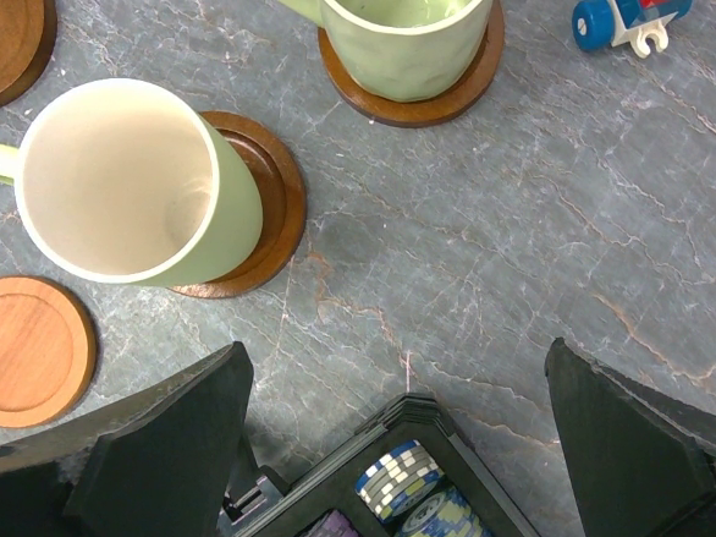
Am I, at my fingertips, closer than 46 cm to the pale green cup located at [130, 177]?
yes
